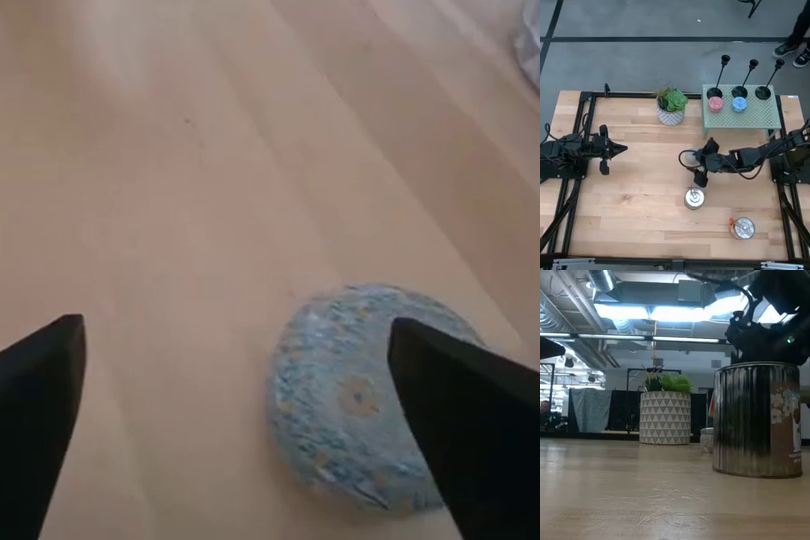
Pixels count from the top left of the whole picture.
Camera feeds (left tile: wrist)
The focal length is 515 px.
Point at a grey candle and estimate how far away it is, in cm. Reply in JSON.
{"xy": [363, 395], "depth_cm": 13.7}
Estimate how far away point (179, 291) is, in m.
0.20
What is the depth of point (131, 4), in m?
0.29
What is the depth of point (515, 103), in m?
0.24
